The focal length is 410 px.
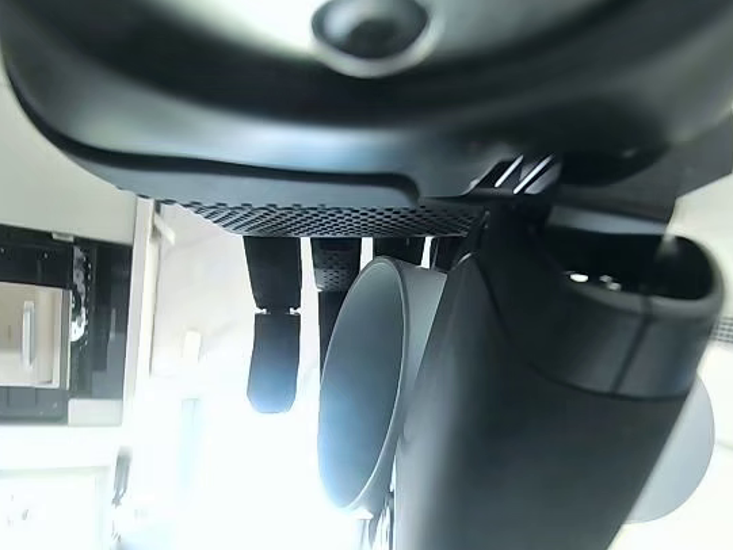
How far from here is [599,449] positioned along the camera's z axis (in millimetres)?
55

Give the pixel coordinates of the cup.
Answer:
(371, 381)

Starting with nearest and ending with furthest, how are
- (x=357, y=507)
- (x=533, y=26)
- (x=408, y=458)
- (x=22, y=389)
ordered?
(x=533, y=26)
(x=408, y=458)
(x=357, y=507)
(x=22, y=389)

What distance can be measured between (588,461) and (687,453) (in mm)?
81

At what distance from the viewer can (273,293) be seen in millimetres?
152

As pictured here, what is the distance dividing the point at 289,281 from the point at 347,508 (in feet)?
0.255

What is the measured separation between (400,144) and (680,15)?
0.031 m

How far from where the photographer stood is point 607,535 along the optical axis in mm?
60

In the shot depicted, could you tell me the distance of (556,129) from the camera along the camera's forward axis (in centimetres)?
5.2

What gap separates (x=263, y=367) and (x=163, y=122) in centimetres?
11.6

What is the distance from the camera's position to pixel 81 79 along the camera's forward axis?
0.157 feet

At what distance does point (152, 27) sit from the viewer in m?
0.046

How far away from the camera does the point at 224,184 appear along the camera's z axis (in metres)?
0.067

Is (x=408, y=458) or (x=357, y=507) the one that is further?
(x=357, y=507)

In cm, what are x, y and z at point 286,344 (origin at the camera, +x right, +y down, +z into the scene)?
(-3.1, 2.7, 15.8)

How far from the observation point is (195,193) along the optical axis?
0.070m

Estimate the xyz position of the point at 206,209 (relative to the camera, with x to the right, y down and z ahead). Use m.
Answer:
(-0.031, -0.013, 0.083)

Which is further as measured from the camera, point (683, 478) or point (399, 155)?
point (683, 478)
